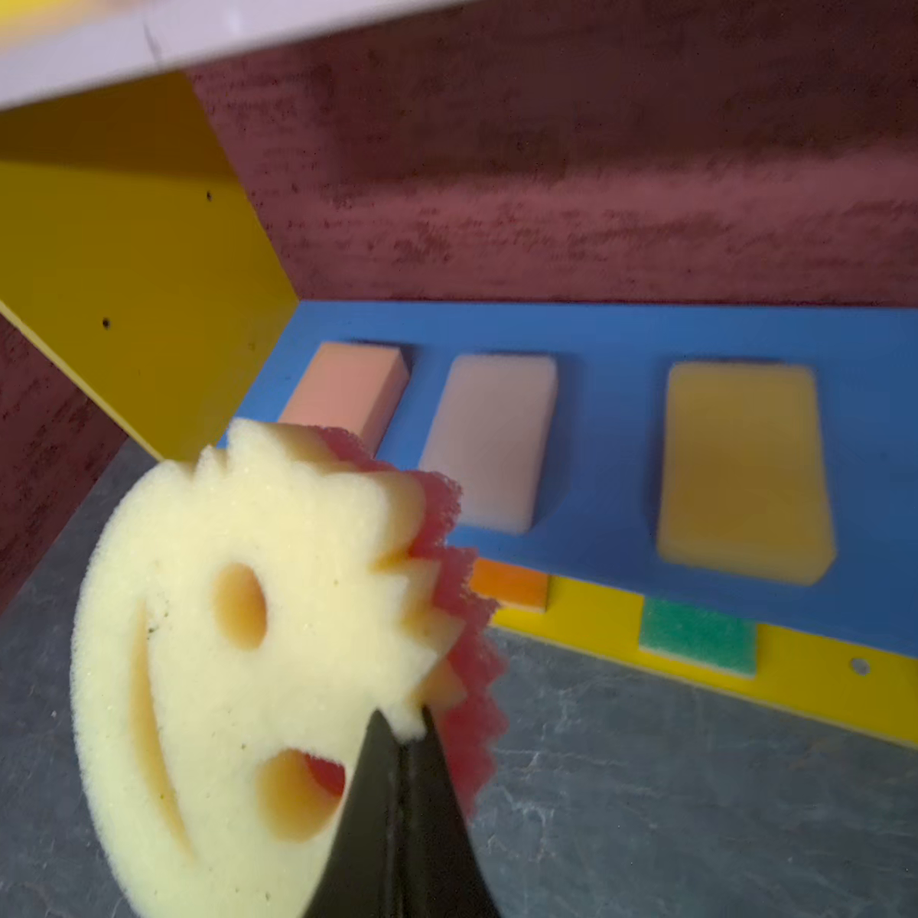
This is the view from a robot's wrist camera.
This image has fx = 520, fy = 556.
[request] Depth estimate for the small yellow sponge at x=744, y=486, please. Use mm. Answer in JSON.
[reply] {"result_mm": 255}
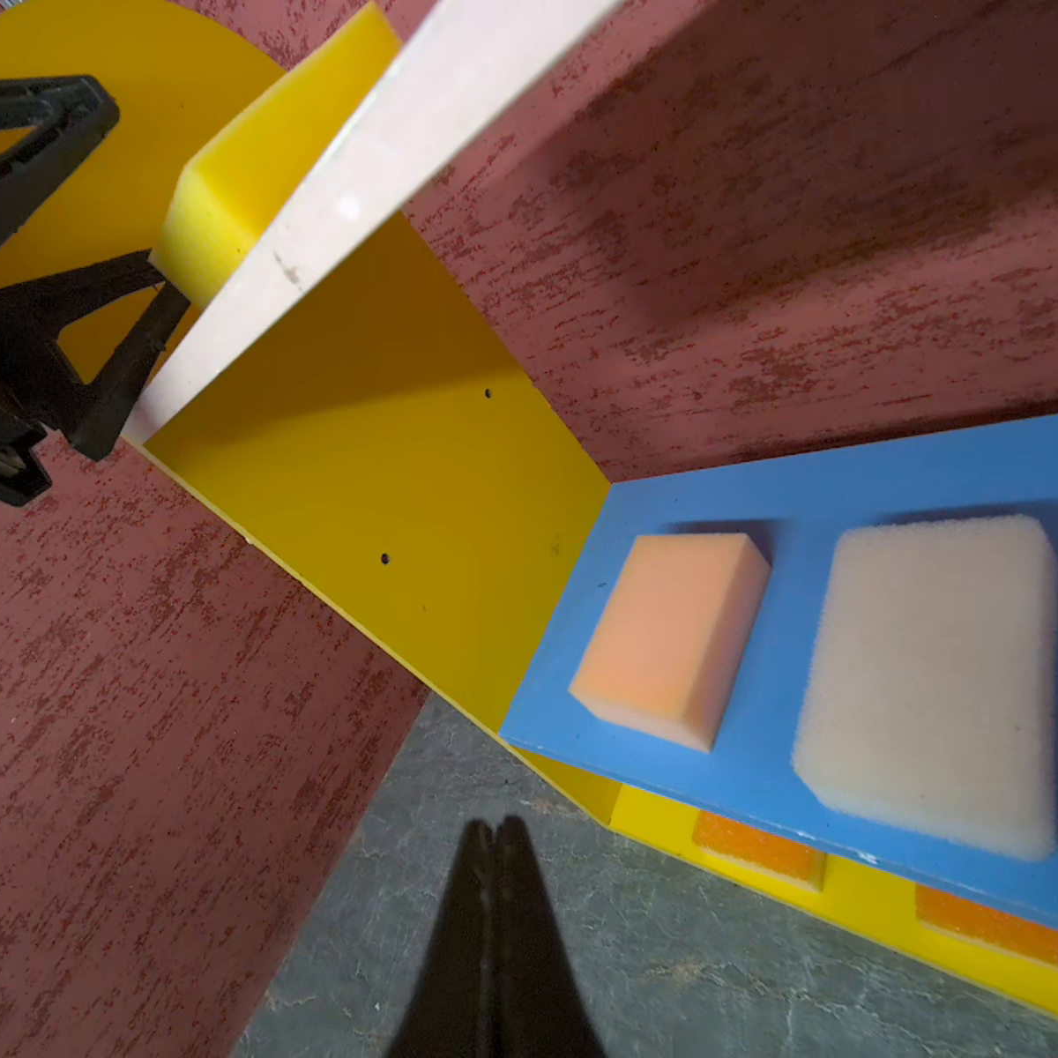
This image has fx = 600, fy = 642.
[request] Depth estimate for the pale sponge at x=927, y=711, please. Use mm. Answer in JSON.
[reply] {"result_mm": 204}
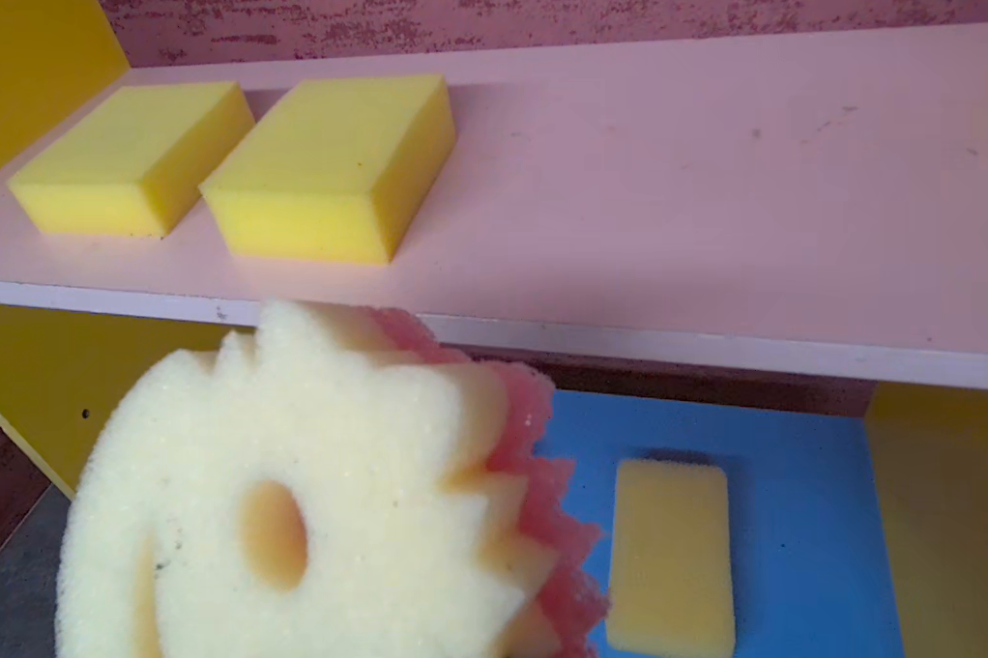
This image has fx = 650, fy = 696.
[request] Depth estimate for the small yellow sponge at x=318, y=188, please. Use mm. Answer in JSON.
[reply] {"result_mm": 231}
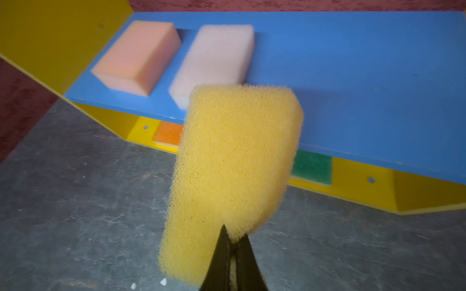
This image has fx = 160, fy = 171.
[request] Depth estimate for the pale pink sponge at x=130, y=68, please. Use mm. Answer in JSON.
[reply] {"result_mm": 194}
